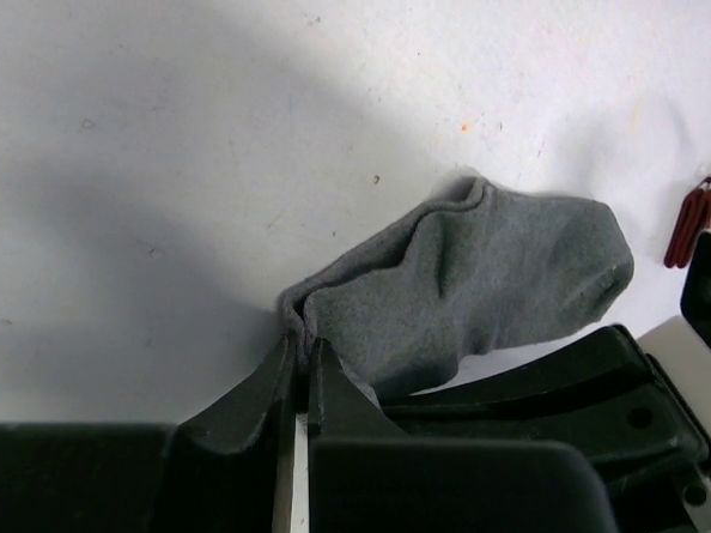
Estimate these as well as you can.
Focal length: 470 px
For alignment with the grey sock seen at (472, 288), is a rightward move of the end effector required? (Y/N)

Y

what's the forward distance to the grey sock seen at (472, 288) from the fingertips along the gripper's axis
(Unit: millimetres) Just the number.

55

